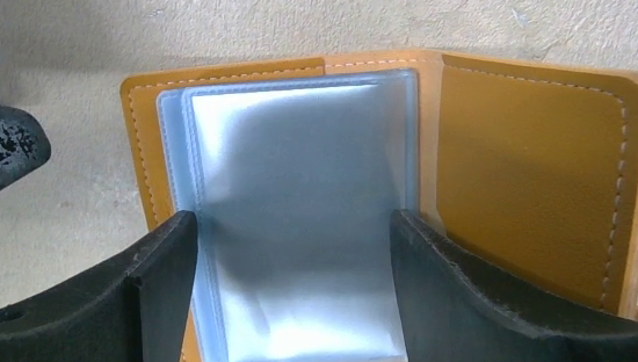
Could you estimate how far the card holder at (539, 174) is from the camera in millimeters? 100
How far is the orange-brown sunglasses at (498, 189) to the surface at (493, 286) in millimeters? No orange-brown sunglasses visible.
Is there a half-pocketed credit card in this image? No.
